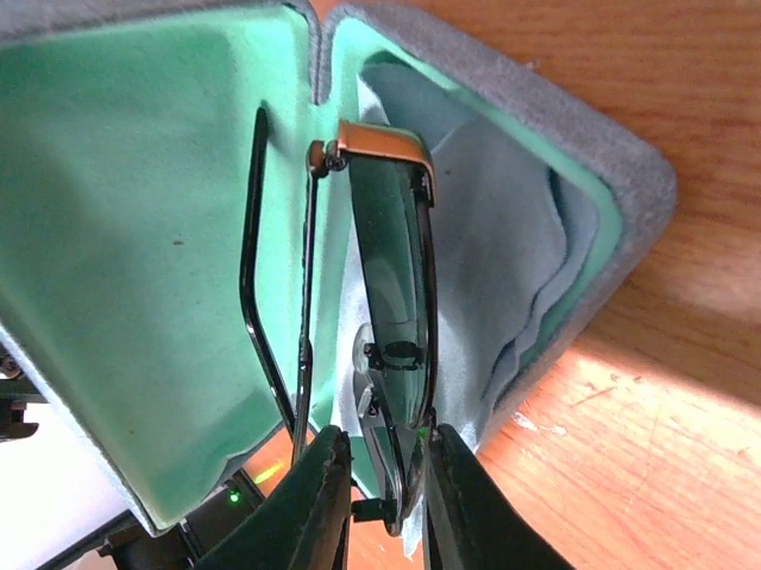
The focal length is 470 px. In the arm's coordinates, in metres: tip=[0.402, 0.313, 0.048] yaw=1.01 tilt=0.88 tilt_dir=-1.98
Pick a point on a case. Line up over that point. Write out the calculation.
Case: at (131, 97)
Where the gripper would land: (428, 412)
Error right in the picture ≈ -0.044 m
Error up in the picture ≈ 0.063 m
Picture right, in the arm's axes = (cos(yaw), sin(yaw)) = (cos(1.01), sin(1.01)) = (0.532, 0.847)
Picture up, in the arm's axes = (-sin(yaw), cos(yaw)) = (-0.847, 0.532)
Move = error right · picture right + error up · picture up = -0.044 · (0.532, 0.847) + 0.063 · (-0.847, 0.532) = (-0.077, -0.004) m
Target = tip + move = (0.402, 0.313) + (-0.077, -0.004) = (0.325, 0.309) m
Distance to move = √((-0.077)² + (-0.004)²) = 0.077 m
Lined up before moving (within 0.02 m)? 0.077 ≥ 0.02, so no
